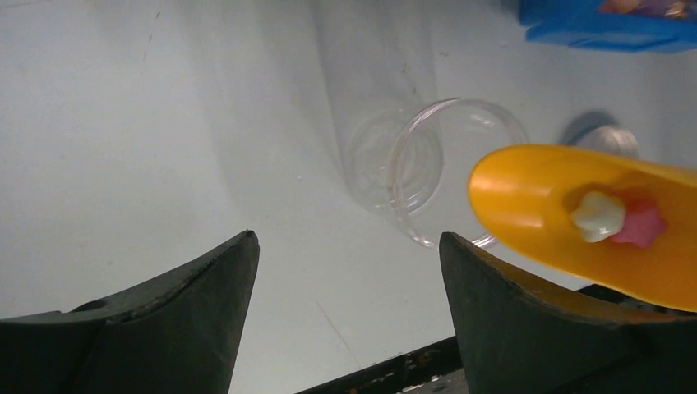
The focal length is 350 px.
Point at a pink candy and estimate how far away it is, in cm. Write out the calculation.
Position in the image: (643, 223)
Opposite edges: (633, 243), (654, 203)
Span in pixels = sqrt((654 - 633)^2 + (243 - 203)^2) = 45 px
True span: about 1.9 cm
Distance from the camera = focal length * true span / span in pixels = 350 * 1.9 / 45 = 14.8 cm
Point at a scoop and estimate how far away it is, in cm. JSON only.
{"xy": [535, 198], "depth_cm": 15.6}
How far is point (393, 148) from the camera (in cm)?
27.5
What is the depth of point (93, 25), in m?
0.21
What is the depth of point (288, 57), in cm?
24.3
